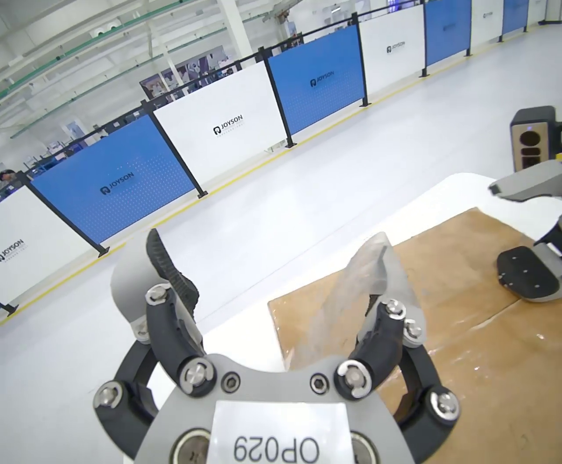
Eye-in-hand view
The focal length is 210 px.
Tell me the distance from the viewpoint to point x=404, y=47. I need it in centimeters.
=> 284.4cm.
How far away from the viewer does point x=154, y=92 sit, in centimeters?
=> 447.5cm.
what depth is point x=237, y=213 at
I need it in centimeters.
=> 212.8cm.
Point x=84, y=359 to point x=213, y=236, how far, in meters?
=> 1.314m.
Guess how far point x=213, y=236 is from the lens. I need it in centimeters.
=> 198.0cm.
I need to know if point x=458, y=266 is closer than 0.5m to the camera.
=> Yes.
